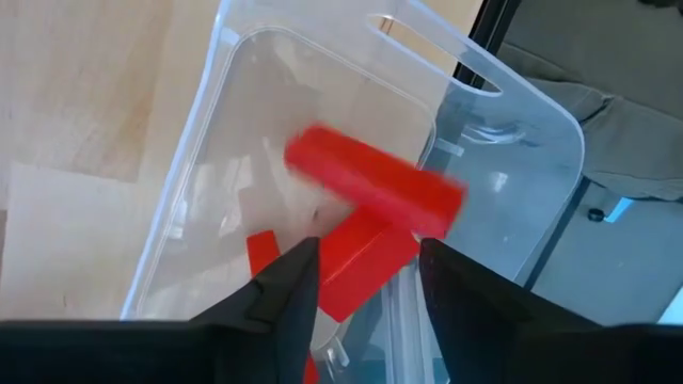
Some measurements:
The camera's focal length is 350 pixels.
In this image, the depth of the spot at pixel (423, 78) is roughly 18.5 cm.
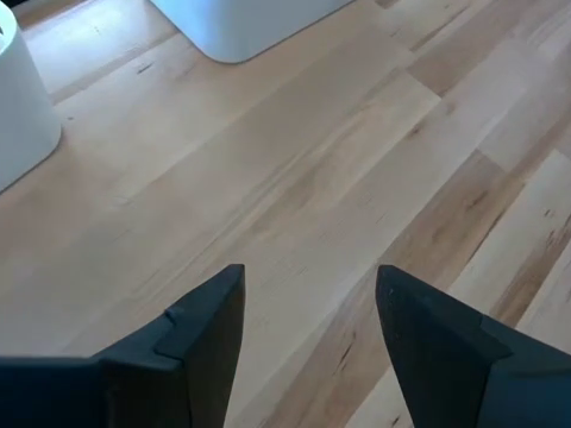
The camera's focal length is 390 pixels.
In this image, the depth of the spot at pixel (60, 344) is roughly 19.9 cm.
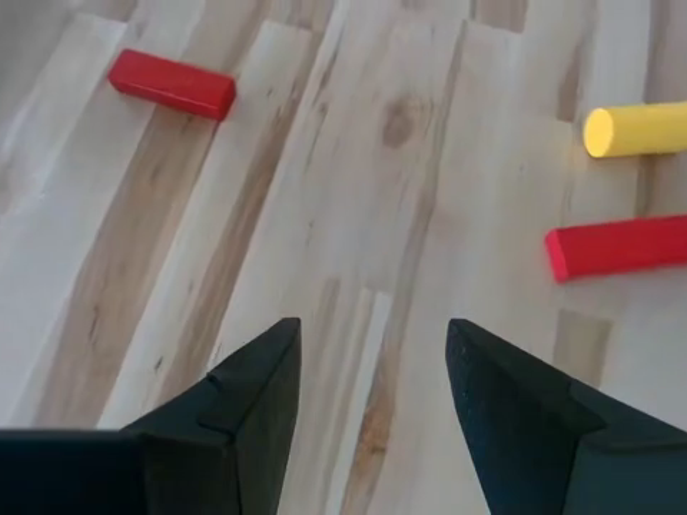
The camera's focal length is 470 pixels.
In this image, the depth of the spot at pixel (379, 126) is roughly 30.0 cm.
